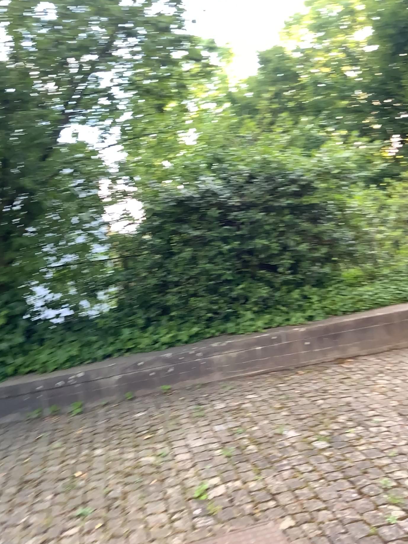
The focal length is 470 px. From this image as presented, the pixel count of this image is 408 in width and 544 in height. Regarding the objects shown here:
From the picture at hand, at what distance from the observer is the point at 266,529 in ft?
7.00

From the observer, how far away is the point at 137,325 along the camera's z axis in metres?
4.77

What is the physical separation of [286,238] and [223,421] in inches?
82.9

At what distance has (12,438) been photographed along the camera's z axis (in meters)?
3.63

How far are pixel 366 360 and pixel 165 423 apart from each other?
1982mm

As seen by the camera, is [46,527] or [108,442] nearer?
[46,527]

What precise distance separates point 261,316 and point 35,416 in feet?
7.75

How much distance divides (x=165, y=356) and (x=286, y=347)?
119cm

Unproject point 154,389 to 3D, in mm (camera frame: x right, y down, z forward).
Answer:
(-451, 1084, 4347)

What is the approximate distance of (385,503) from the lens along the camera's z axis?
218cm

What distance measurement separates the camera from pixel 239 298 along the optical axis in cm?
484

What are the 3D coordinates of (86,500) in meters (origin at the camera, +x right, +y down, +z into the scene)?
(-0.65, 1.27, 2.61)

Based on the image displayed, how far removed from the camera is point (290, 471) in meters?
2.60

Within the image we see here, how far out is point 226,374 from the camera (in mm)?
4457

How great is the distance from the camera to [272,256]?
4.84 m

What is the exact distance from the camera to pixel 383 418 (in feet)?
10.2

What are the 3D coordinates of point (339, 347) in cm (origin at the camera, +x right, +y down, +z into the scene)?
(133, 75, 466)

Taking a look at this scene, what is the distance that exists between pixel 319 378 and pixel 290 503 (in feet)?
6.39

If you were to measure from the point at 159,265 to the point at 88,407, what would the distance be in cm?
149
